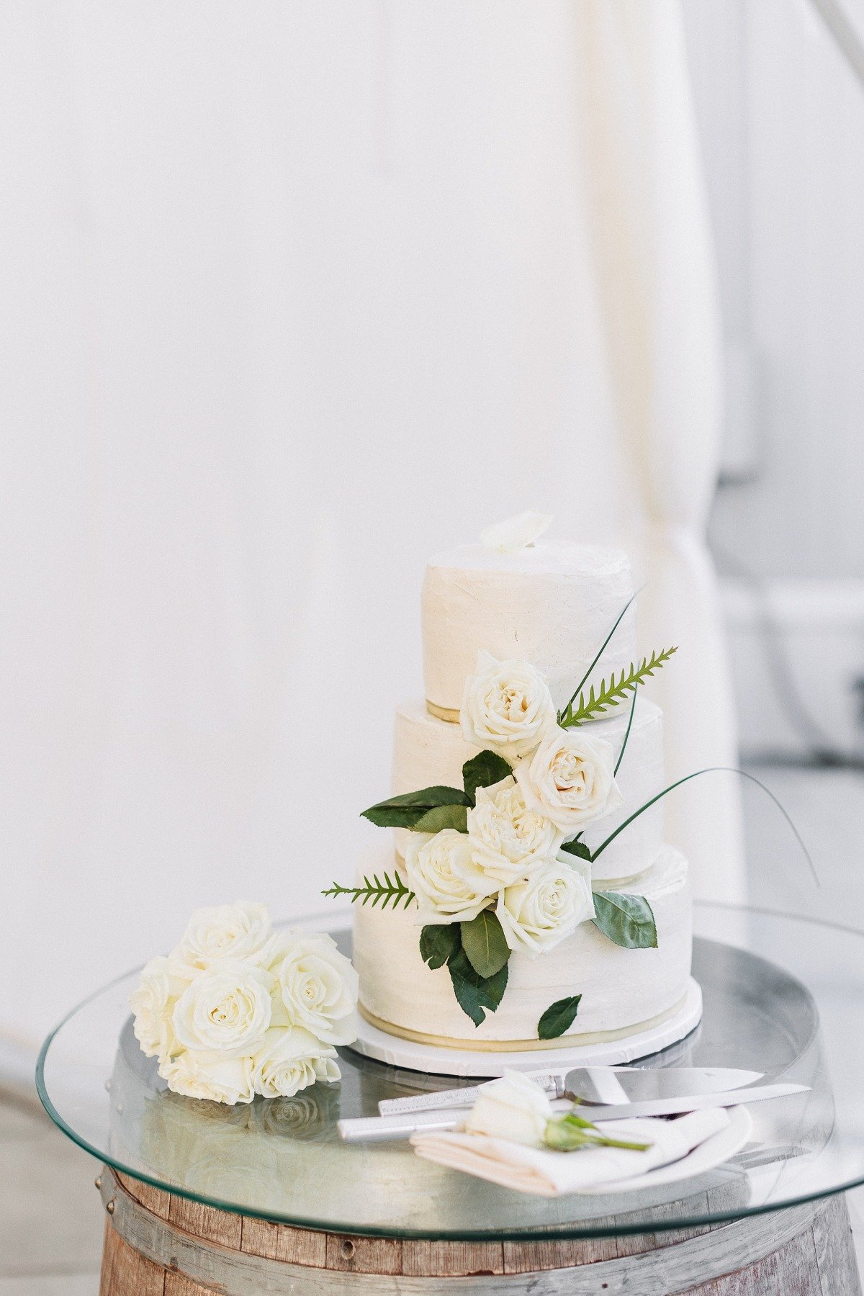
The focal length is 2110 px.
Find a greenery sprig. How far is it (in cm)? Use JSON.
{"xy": [612, 690], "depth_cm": 158.6}
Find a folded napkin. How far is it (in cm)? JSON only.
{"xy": [579, 1161], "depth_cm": 138.3}
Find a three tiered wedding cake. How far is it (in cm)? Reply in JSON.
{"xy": [526, 814], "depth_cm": 153.4}
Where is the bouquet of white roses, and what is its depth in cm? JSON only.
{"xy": [246, 1009], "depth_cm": 154.0}
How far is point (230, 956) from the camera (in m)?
1.578
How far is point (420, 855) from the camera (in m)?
1.565
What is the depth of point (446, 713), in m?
1.660
